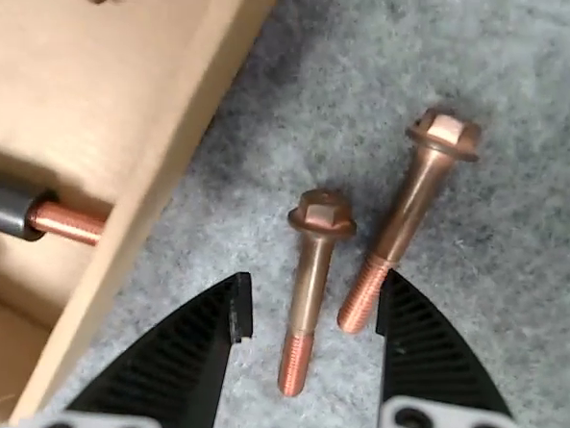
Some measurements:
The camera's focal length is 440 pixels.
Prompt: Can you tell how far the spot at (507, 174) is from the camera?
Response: ~0.133 metres

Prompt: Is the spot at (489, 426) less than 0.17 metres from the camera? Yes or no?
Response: yes

